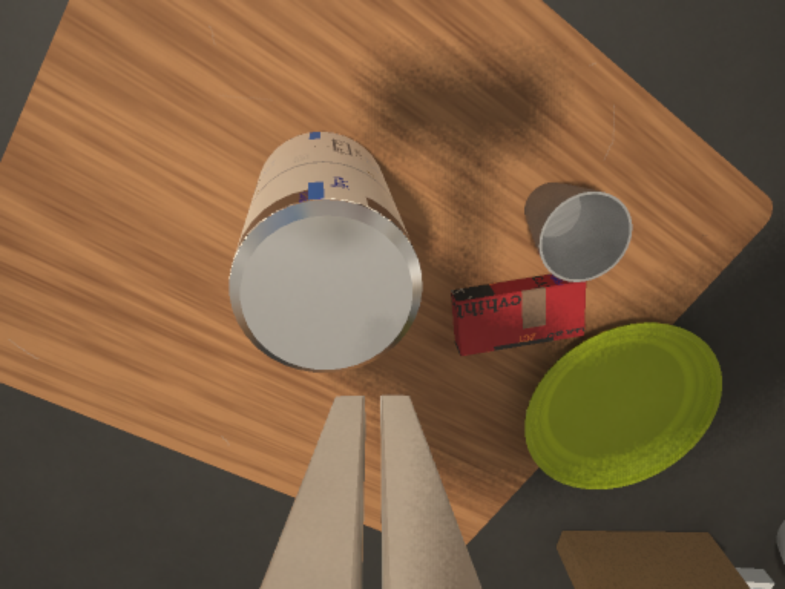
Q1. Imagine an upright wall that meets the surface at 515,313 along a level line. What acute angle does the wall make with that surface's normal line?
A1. Around 0°.

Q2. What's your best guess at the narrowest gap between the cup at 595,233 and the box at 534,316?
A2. Around 0.9 in.

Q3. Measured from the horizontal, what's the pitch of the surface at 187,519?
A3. Around 0°.

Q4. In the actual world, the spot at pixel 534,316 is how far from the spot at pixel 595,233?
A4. Around 2.3 in.

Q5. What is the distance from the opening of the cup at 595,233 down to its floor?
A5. Around 1.6 in.

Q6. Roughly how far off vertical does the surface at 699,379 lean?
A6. Around 64°.

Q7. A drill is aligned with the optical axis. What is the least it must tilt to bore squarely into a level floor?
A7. Around 27°.

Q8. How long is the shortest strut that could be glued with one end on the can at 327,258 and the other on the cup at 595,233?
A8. Around 2.7 in.

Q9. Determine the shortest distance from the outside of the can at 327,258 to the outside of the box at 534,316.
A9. Around 2.3 in.

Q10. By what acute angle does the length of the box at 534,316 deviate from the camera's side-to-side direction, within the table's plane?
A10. Around 7°.

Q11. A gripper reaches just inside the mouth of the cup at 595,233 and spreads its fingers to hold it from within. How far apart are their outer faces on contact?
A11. Around 1.7 in.

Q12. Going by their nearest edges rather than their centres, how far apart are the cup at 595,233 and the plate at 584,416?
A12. Around 2.6 in.

